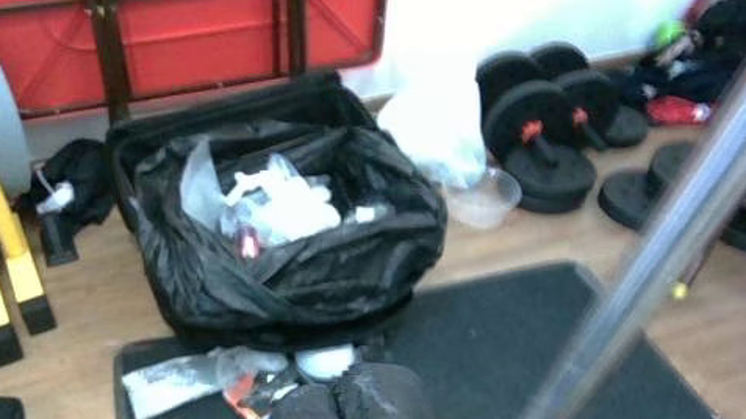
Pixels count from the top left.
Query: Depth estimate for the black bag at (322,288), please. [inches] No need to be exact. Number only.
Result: 37
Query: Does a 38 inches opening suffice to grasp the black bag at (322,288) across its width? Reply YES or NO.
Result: YES
